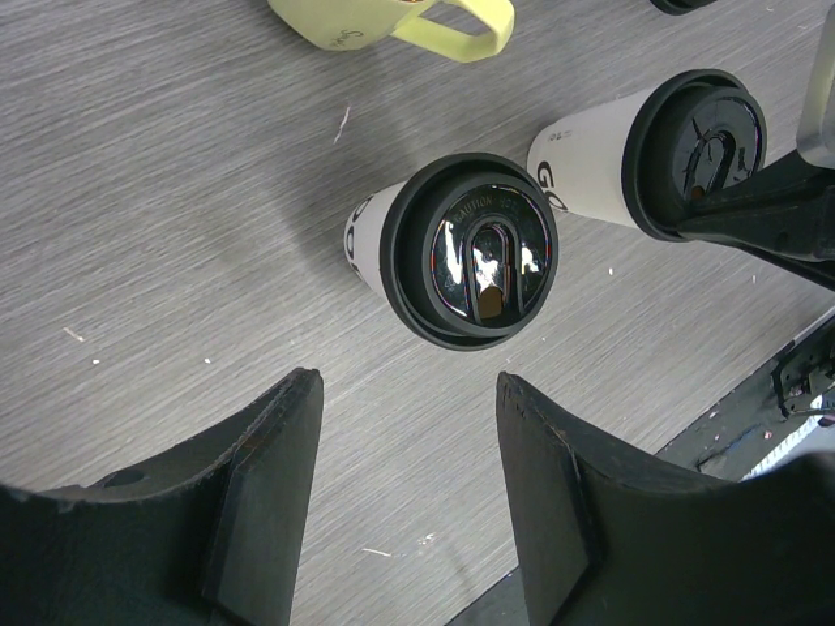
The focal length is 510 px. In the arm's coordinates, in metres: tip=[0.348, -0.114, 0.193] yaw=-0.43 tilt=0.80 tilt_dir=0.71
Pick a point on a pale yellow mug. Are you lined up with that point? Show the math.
Pale yellow mug: at (334, 25)
Where the gripper would land if lowered vertically: (292, 301)
Gap right in the picture: about 0.010 m
Gap up in the picture: about 0.133 m
Picture right, in the arm's axes = (cos(yaw), sin(yaw)) = (cos(-0.43), sin(-0.43)) = (0.909, -0.417)
Picture up, in the arm's axes = (-sin(yaw), cos(yaw)) = (0.417, 0.909)
Move = gap right * picture right + gap up * picture up = 0.010 * (0.909, -0.417) + 0.133 * (0.417, 0.909) = (0.065, 0.117) m
Target = tip + move = (0.348, -0.114) + (0.065, 0.117) = (0.413, 0.003) m
Distance to move = sqrt(0.065^2 + 0.117^2) = 0.134 m
Lined up (within 0.02 m)? 0.134 >= 0.02, so no
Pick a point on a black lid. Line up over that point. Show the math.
Black lid: at (471, 231)
Where the gripper would land if lowered vertically: (292, 301)
Gap right in the picture: about 0.052 m
Gap up in the picture: about 0.042 m
Picture right, in the arm's axes = (cos(yaw), sin(yaw)) = (cos(-0.43), sin(-0.43)) = (0.909, -0.417)
Picture up, in the arm's axes = (-sin(yaw), cos(yaw)) = (0.417, 0.909)
Move = gap right * picture right + gap up * picture up = 0.052 * (0.909, -0.417) + 0.042 * (0.417, 0.909) = (0.065, 0.016) m
Target = tip + move = (0.348, -0.114) + (0.065, 0.016) = (0.413, -0.098) m
Distance to move = sqrt(0.065^2 + 0.016^2) = 0.067 m
Lined up already (within 0.02 m)? 0.067 >= 0.02, so no
